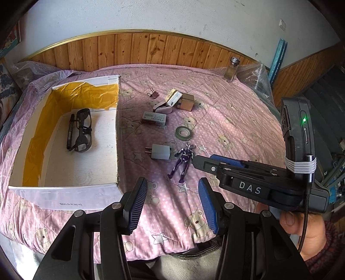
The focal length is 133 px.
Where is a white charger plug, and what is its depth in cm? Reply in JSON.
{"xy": [159, 151], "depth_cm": 30.2}
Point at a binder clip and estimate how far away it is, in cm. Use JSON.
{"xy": [153, 94], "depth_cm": 46.3}
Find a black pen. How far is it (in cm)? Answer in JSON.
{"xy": [70, 131], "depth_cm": 29.3}
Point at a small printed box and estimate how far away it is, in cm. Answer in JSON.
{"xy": [154, 118], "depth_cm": 37.3}
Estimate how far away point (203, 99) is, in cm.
53.0
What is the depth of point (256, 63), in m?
0.747
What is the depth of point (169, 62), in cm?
67.4
